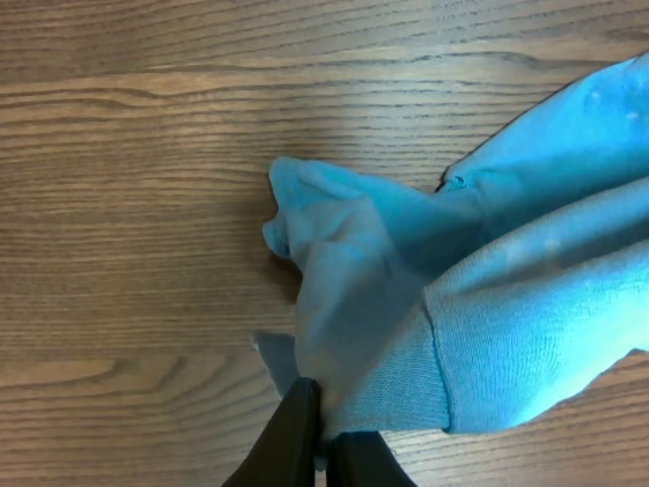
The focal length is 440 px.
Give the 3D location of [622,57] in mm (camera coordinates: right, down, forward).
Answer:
(153, -95, 223)

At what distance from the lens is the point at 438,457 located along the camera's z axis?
0.274 metres

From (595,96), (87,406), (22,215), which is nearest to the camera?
(595,96)

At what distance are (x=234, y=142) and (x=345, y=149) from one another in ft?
0.195

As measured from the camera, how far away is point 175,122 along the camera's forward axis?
0.234 m

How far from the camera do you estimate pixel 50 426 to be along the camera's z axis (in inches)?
10.81

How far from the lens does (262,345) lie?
260 millimetres

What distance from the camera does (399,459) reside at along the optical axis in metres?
0.275

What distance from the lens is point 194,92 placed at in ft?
0.756

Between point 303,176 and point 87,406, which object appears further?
point 87,406

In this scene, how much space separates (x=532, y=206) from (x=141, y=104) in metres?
0.211

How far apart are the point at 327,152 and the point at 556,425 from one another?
0.709ft

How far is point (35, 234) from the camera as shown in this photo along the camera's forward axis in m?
0.248

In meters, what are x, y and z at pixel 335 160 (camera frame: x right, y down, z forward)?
(0.006, -0.045, 0.237)

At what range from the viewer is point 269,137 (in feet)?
0.770

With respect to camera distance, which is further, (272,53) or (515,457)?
(515,457)

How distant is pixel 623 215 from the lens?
184mm

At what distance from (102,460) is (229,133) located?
0.731 ft

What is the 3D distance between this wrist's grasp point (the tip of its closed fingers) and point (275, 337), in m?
0.167

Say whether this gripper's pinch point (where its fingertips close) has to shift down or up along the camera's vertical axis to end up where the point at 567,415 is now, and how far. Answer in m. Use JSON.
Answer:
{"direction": "down", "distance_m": 0.072}

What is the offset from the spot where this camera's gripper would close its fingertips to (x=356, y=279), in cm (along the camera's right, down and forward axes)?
(1.5, -1.8, 10.1)

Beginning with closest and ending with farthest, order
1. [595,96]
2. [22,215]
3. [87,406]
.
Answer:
1. [595,96]
2. [22,215]
3. [87,406]

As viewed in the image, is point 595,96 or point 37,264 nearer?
point 595,96

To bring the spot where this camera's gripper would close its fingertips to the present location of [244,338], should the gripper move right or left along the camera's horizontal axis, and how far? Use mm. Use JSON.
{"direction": "left", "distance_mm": 47}

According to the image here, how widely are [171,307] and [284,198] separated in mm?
95

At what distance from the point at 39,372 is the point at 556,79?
1.114ft

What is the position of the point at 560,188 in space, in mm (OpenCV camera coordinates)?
(121, -28, 225)
